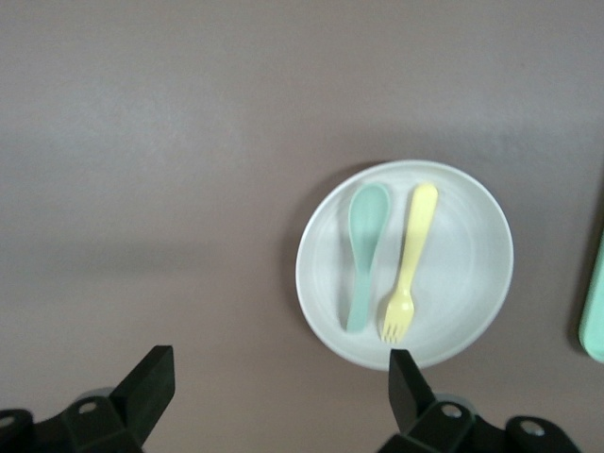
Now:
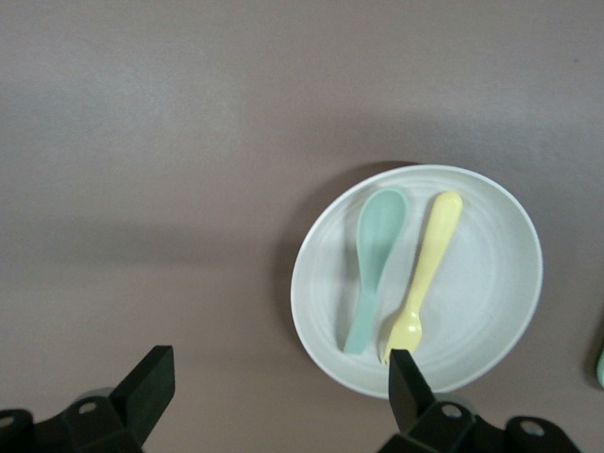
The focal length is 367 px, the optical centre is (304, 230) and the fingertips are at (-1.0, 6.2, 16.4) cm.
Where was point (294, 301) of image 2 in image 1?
[300, 288]
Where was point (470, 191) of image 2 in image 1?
[443, 182]
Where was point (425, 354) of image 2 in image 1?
[419, 329]
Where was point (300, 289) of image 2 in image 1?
[304, 277]
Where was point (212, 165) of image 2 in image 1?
[222, 176]
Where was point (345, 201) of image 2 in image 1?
[337, 197]
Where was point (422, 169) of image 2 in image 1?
[400, 165]
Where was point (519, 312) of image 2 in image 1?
[498, 286]
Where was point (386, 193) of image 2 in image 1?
[370, 189]
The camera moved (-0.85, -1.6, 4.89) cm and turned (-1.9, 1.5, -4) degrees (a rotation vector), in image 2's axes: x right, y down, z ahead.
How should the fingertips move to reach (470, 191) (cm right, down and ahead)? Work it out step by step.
Same point in image 1: (443, 182)
Lens distortion: small
Corrected for the turn = (443, 182) rotated by (1.9, -1.5, 4) degrees = (436, 180)
Disparity in x = 436 − 470 = -34 px
Pixels from centre = 436 − 304 = 132 px
Depth = (focal length × move right − pixels from centre × move ahead) ÷ disparity = (367 × (-0.85) − 132 × 4.89) ÷ (-34) = (-311.95 − 645.48) ÷ (-34) = -957.43 ÷ (-34) = 28.2 cm
Right of the camera = (x − centre x) × depth ÷ focal length = (470 − 304) × 28.2 ÷ 367 = 12.8 cm
Down from the camera = (y − centre y) × depth ÷ focal length = (191 − 230) × 28.2 ÷ 367 = -3.0 cm
Offset = (right, down, depth) − fingertips = (12.8, -3.0, 28.2) − (-1.0, 6.2, 16.4) = (13.8, -9.2, 11.8) cm
Between the fingers? no
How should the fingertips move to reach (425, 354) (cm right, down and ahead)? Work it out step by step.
Same point in image 1: (419, 329)
Lens distortion: small
Corrected for the turn = (419, 329) rotated by (1.9, -1.5, 4) degrees = (401, 323)
Disparity in y = 323 − 354 = -31 px
Pixels from centre = 323 − 230 = 93 px
Depth = (focal length × move down − pixels from centre × move ahead) ÷ disparity = (367 × (-1.6) − 93 × 4.89) ÷ (-31) = (-587.2 − 454.77) ÷ (-31) = -1041.97 ÷ (-31) = 33.6 cm
Right of the camera = (x − centre x) × depth ÷ focal length = (425 − 304) × 33.6 ÷ 367 = 11.1 cm
Down from the camera = (y − centre y) × depth ÷ focal length = (354 − 230) × 33.6 ÷ 367 = 11.4 cm
Offset = (right, down, depth) − fingertips = (11.1, 11.4, 33.6) − (-1.0, 6.2, 16.4) = (12.1, 5.2, 17.2) cm
Between the fingers? no
